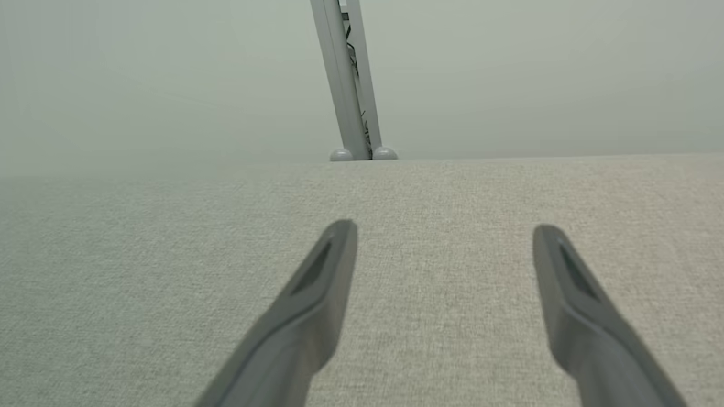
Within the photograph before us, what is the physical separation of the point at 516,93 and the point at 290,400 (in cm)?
61.7

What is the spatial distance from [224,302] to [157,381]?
0.177ft

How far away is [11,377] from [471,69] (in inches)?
22.06

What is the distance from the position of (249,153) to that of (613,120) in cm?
56.6

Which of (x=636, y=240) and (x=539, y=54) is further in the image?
(x=539, y=54)

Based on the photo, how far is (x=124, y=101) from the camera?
2.550ft

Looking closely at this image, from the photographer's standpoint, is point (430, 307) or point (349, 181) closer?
point (430, 307)

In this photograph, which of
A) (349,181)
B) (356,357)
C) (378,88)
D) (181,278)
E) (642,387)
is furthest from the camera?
(378,88)

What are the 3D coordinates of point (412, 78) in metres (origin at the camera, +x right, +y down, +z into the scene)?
(0.073, -0.180, 0.648)

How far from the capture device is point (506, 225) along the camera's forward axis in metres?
0.289

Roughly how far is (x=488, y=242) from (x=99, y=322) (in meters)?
0.229

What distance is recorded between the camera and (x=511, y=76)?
60.4 cm

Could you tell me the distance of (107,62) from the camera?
74.8 cm

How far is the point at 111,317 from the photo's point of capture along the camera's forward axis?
282 mm

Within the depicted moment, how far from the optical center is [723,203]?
0.895ft

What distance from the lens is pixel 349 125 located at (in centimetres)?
71.9

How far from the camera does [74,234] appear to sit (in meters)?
0.385

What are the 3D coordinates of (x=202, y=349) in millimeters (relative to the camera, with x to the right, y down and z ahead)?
(-80, 75, 246)

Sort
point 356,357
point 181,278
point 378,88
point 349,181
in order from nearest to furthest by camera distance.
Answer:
1. point 356,357
2. point 181,278
3. point 349,181
4. point 378,88

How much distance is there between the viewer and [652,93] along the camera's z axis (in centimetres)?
55.6

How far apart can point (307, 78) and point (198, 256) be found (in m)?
0.428

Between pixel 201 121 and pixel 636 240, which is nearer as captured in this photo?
pixel 636 240

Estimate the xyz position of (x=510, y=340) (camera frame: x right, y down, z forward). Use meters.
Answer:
(0.071, 0.067, 0.209)
